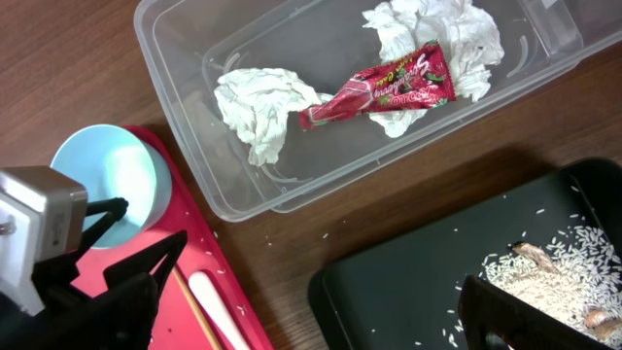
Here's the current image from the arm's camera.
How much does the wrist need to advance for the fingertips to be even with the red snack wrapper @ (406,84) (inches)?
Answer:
8.1 inches.
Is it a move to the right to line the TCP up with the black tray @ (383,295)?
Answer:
Yes.
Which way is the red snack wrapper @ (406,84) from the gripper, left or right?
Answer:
Right.
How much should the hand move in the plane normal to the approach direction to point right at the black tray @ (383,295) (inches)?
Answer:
2.8 inches to the right; 6.2 inches down.
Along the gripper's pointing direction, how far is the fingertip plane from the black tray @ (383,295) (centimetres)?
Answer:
15.3 centimetres.
